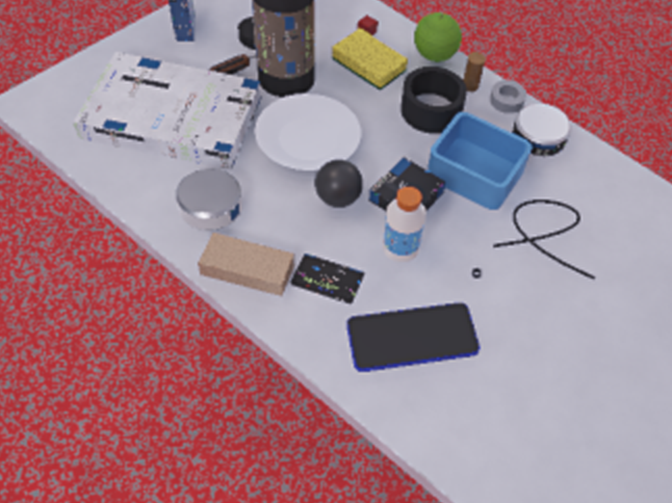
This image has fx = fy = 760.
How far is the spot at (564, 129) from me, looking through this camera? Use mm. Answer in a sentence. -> The depth is 1119 mm.
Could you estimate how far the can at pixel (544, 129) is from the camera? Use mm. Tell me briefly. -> 1118 mm from the camera.
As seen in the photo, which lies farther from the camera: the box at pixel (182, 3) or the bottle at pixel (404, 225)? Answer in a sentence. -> The box is more distant.
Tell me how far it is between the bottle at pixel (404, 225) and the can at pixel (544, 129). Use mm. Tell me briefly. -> Around 317 mm, point to point.
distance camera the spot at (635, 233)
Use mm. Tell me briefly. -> Somewhere near 1053 mm.
